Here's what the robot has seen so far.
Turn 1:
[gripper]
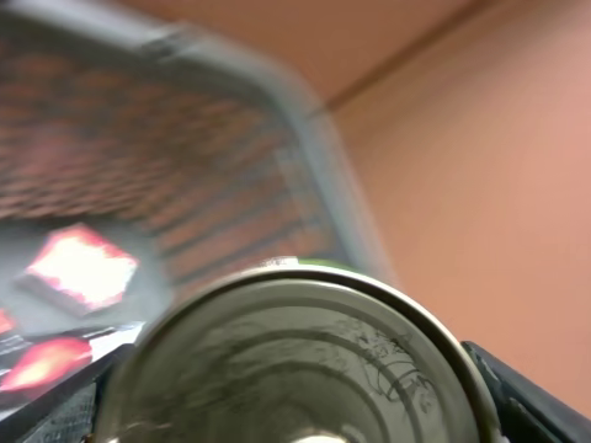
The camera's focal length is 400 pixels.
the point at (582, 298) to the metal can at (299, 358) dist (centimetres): 59.2
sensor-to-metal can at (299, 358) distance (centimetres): 8.3
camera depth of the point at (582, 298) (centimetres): 52.6
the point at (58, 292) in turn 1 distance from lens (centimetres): 36.8
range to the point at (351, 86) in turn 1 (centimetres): 66.0
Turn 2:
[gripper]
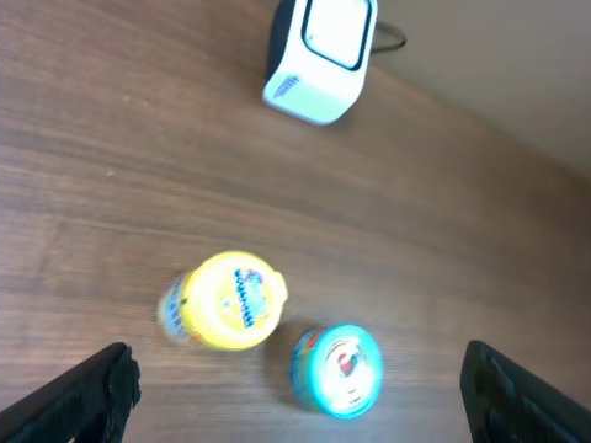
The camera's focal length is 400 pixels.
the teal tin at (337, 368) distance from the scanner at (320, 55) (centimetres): 27.2
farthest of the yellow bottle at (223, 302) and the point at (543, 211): point at (543, 211)
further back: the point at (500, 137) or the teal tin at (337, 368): point at (500, 137)
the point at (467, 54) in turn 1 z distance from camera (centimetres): 61.8
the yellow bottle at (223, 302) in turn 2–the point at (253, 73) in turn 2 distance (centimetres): 26.1
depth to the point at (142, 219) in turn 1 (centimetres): 47.0
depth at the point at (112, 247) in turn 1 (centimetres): 45.1
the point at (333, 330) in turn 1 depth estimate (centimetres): 8.2
